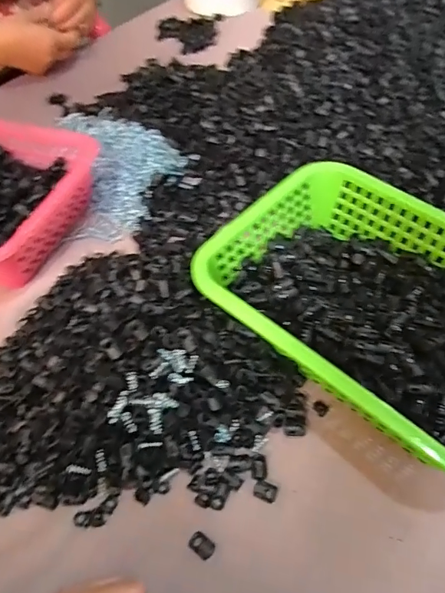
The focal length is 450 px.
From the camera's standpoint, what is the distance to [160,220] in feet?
1.82

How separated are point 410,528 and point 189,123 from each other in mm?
554

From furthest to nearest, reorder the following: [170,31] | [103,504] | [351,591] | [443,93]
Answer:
[170,31]
[443,93]
[103,504]
[351,591]

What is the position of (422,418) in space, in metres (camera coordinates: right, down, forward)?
(0.159, 0.098, 0.363)

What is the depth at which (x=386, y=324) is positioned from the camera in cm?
40.1

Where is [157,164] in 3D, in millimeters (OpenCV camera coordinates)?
(-85, -170, 595)

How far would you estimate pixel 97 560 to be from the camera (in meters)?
0.34

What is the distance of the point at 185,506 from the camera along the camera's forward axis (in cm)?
36.0

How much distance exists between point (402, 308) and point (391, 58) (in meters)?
0.42

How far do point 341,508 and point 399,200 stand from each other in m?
0.30

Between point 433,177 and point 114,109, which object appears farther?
point 114,109

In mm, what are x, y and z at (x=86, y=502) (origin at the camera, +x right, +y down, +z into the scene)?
(-113, 170, 360)

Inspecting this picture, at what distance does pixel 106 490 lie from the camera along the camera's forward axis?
36.5 centimetres

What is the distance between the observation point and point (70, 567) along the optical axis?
1.107 feet

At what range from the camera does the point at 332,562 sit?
33.7 cm

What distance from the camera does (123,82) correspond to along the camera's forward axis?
0.77 m

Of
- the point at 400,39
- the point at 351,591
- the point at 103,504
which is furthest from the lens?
the point at 400,39

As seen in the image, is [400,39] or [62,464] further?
[400,39]

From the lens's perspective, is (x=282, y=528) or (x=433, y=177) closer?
(x=282, y=528)

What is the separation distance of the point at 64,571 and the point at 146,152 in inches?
19.16

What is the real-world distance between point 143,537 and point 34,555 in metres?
0.09

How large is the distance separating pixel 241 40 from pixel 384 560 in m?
0.84

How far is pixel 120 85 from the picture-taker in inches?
30.39
